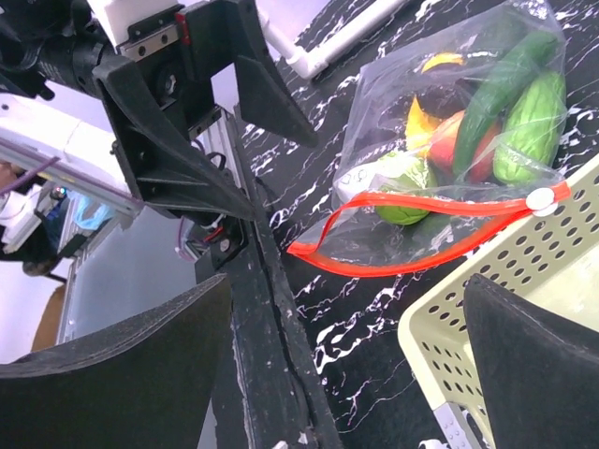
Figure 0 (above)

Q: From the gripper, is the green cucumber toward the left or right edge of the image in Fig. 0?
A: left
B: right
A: B
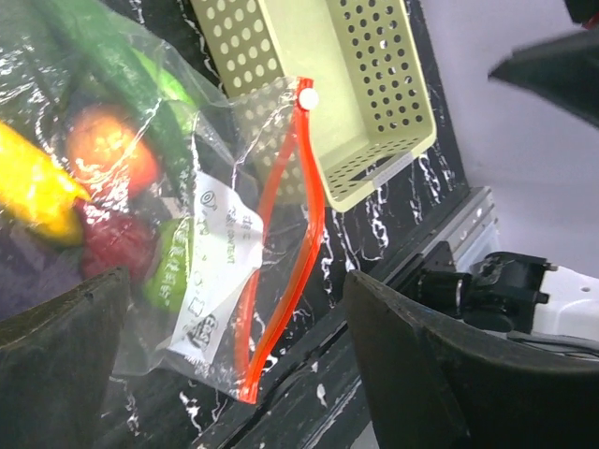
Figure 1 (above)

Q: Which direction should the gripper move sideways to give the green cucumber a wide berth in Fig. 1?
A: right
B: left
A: A
